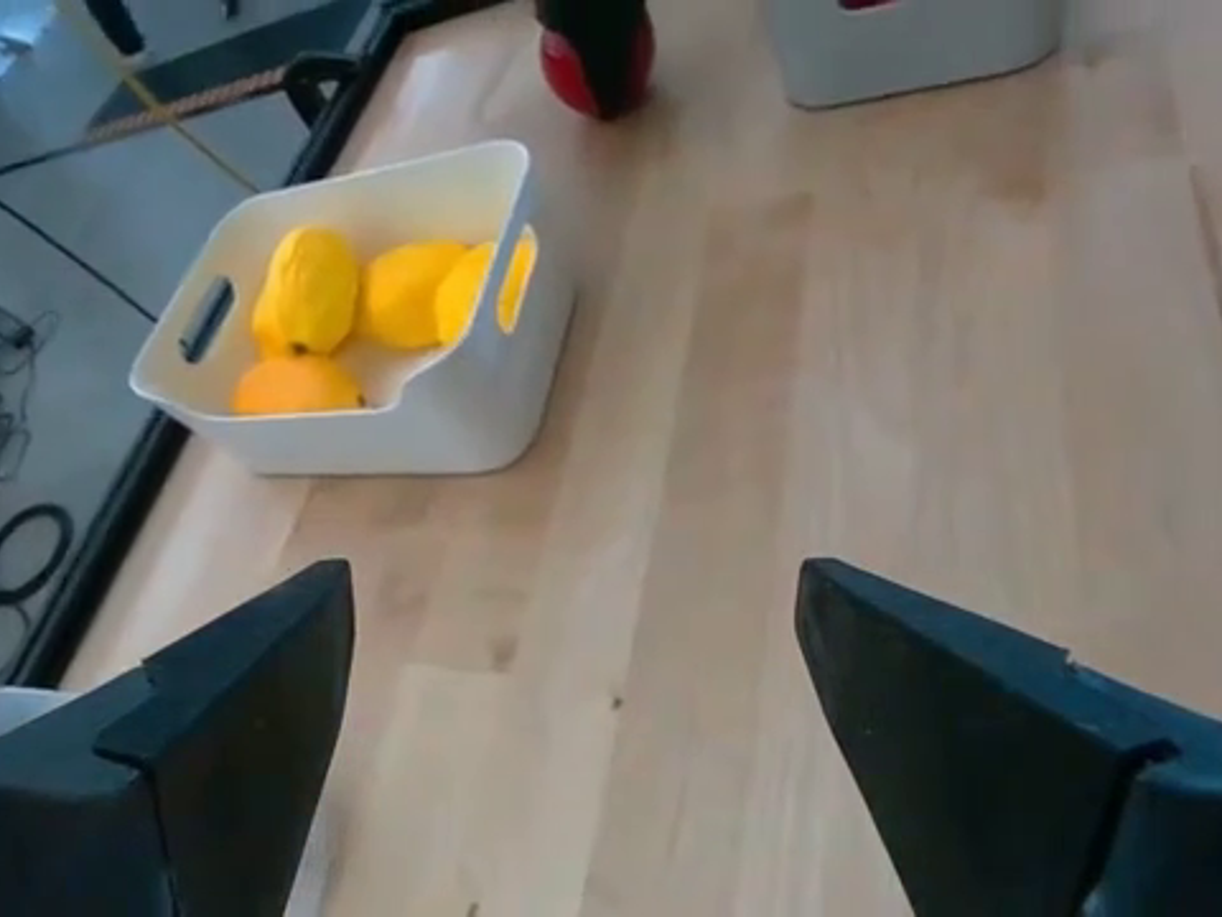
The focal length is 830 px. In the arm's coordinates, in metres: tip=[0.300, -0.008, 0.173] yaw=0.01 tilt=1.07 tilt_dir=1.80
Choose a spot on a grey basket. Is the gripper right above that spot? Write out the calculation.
Grey basket: at (905, 47)
Where the gripper would land: (770, 894)
Error right in the image ≈ 0.137 m
Error up in the image ≈ 0.343 m
Image right, in the arm's axes = (cos(yaw), sin(yaw)) = (cos(0.01), sin(0.01)) = (1.000, 0.010)
Image up, in the arm's axes = (-sin(yaw), cos(yaw)) = (-0.010, 1.000)
Move = error right × image right + error up × image up = 0.137 × (1.000, 0.010) + 0.343 × (-0.010, 1.000) = (0.134, 0.344) m
Goal = tip + move = (0.300, -0.008) + (0.134, 0.344) = (0.434, 0.336) m
Distance to move = √(0.134² + 0.344²) = 0.369 m
Lined up (within 0.02 m)? 0.369 ≥ 0.02, so no
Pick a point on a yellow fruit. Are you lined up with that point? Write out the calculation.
Yellow fruit: at (406, 276)
Where the gripper would land: (770, 894)
Error right in the image ≈ -0.114 m
Error up in the image ≈ 0.276 m
Image right, in the arm's axes = (cos(yaw), sin(yaw)) = (cos(0.01), sin(0.01)) = (1.000, 0.010)
Image up, in the arm's axes = (-sin(yaw), cos(yaw)) = (-0.010, 1.000)
Move = error right × image right + error up × image up = -0.114 × (1.000, 0.010) + 0.276 × (-0.010, 1.000) = (-0.117, 0.275) m
Goal = tip + move = (0.300, -0.008) + (-0.117, 0.275) = (0.183, 0.267) m
Distance to move = √((-0.117)² + 0.275²) = 0.299 m
Lined up (within 0.02 m)? 0.299 ≥ 0.02, so no
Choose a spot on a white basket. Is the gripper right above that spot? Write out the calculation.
White basket: at (456, 396)
Where the gripper would land: (770, 894)
Error right in the image ≈ -0.080 m
Error up in the image ≈ 0.179 m
Image right, in the arm's axes = (cos(yaw), sin(yaw)) = (cos(0.01), sin(0.01)) = (1.000, 0.010)
Image up, in the arm's axes = (-sin(yaw), cos(yaw)) = (-0.010, 1.000)
Move = error right × image right + error up × image up = -0.080 × (1.000, 0.010) + 0.179 × (-0.010, 1.000) = (-0.082, 0.178) m
Goal = tip + move = (0.300, -0.008) + (-0.082, 0.178) = (0.218, 0.170) m
Distance to move = √((-0.082)² + 0.178²) = 0.196 m
Lined up (within 0.02 m)? 0.196 ≥ 0.02, so no
